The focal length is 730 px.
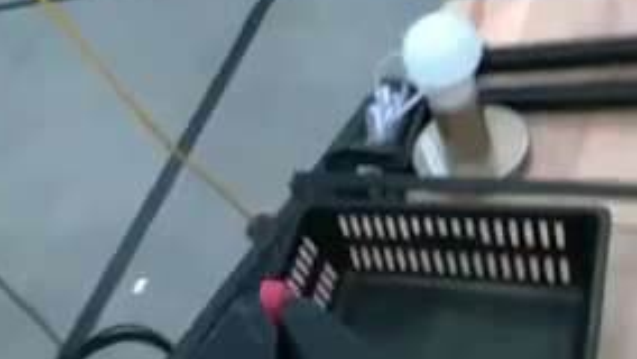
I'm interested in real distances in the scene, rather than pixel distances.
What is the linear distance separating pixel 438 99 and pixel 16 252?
191.9cm

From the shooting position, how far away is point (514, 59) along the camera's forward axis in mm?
708

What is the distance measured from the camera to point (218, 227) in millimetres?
1949

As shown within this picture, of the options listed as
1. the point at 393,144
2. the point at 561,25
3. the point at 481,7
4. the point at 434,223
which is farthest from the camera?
the point at 481,7

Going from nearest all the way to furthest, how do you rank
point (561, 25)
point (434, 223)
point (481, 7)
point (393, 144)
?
point (434, 223)
point (393, 144)
point (561, 25)
point (481, 7)

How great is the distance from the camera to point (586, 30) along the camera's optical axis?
72.3 centimetres

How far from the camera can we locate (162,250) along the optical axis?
6.459ft

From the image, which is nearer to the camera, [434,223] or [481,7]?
[434,223]

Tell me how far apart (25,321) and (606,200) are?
1.89m

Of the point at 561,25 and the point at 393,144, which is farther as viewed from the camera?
the point at 561,25

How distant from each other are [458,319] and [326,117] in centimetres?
172.7

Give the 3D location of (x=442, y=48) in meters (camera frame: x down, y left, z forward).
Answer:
(-0.098, -0.089, 0.568)

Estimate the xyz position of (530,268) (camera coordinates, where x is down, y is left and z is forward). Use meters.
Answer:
(0.044, -0.102, 0.381)

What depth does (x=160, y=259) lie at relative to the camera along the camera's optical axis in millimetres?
1940

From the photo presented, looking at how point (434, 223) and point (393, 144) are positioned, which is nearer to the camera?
point (434, 223)

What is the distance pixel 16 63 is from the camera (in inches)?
120.87

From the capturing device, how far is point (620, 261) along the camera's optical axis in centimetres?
38.8

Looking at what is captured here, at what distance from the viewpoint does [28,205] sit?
2.33 m

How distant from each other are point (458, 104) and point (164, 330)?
134.1cm

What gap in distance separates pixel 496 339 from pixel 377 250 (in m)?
0.08

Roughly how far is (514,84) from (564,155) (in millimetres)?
92

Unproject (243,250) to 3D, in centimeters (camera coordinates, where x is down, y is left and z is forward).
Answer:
(18.3, 19.9, 186.8)

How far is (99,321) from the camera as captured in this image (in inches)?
73.21
